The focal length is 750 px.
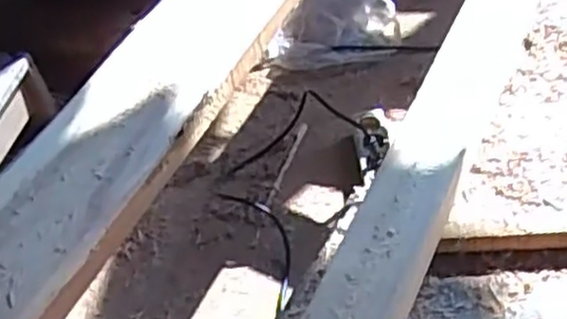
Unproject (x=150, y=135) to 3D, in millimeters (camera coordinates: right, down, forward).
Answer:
(-101, -18, 575)

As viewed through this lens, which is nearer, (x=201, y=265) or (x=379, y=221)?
(x=379, y=221)

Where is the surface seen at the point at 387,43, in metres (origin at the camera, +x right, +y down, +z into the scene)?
(0.209, -0.234, 1.498)

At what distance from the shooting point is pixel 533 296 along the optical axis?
51.0 cm

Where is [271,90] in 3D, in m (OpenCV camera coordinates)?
(-0.024, -0.135, 1.476)

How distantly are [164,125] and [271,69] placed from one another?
938mm

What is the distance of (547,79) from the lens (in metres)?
0.633

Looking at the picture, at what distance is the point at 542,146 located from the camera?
0.568 metres

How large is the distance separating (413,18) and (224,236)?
0.628 meters

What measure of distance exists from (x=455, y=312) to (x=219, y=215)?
0.781 m

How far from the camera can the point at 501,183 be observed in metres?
0.549

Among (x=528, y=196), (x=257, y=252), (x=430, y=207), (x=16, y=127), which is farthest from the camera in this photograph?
(x=16, y=127)

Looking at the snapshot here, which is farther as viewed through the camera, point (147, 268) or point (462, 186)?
point (147, 268)

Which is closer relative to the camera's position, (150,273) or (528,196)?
(528,196)

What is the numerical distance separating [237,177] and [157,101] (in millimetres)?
726

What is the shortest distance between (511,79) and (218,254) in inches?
27.46

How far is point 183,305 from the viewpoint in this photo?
3.770ft

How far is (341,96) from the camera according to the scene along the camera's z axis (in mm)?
1463

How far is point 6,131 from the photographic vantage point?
135.5 cm

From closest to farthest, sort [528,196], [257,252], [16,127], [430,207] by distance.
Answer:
[430,207], [528,196], [257,252], [16,127]

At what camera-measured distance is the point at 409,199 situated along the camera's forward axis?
49.8 centimetres

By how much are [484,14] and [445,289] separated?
247mm

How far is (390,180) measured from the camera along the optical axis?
1.682 ft
